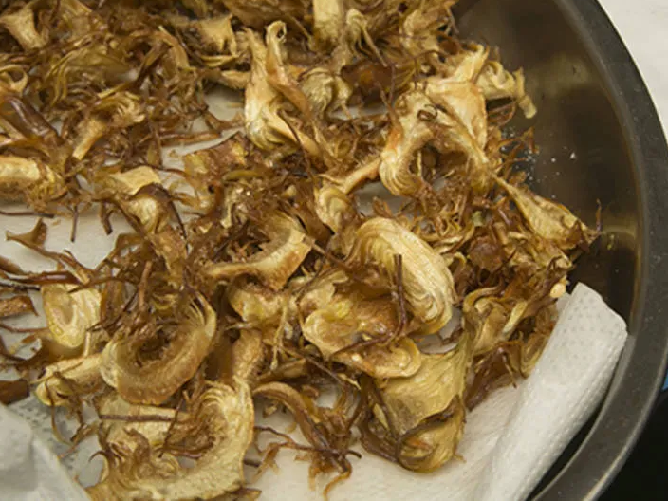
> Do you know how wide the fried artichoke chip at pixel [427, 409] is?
0.9 inches
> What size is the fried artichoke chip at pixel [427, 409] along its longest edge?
1.4 inches
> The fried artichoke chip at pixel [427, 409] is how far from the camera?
12.4 inches
